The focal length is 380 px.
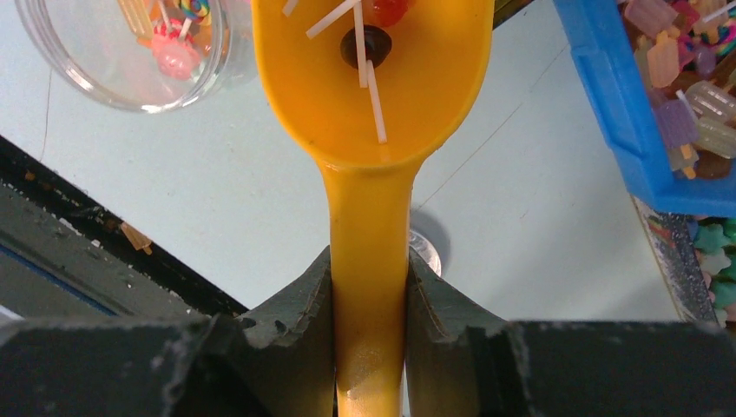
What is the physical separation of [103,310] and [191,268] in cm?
9.8

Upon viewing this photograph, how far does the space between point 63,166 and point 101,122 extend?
5.1 centimetres

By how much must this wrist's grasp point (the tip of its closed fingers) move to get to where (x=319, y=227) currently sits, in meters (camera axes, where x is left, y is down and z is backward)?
(0.041, -0.003, -0.155)

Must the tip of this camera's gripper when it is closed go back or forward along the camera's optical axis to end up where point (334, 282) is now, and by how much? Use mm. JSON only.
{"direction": "back", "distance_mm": 43}

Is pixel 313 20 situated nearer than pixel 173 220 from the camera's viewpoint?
Yes

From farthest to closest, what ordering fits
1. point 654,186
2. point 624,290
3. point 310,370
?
point 624,290, point 654,186, point 310,370

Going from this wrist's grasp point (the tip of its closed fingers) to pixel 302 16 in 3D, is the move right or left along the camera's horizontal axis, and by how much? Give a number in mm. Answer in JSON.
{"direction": "left", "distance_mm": 18}

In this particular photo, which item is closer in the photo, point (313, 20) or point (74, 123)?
point (313, 20)

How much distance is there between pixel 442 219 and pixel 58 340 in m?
0.280

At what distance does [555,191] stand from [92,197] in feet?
1.198

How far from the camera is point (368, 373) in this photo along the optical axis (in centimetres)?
11.0

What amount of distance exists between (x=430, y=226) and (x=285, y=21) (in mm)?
225

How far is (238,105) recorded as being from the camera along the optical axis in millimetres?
266

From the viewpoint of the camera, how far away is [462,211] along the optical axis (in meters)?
0.297

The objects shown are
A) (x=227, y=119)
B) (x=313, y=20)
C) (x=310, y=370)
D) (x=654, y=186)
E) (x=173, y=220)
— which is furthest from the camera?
(x=173, y=220)

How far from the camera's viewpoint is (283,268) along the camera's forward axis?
1.053ft

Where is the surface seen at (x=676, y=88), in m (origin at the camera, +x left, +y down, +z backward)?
(-0.183, -0.073, -0.222)

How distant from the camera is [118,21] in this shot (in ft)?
0.740

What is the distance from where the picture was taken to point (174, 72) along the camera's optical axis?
0.235 m

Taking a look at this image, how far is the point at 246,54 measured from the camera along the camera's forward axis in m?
0.246

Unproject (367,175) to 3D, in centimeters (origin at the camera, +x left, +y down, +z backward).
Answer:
(0.1, -0.9, -9.5)

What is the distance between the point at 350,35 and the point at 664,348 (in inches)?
4.23

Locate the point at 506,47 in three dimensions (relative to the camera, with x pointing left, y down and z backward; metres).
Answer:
(-0.090, -0.108, -0.248)

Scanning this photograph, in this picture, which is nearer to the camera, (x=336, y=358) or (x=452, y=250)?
(x=336, y=358)

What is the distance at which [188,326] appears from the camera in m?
0.038

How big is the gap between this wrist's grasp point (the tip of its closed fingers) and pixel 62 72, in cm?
16.1

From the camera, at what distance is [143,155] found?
0.281 metres
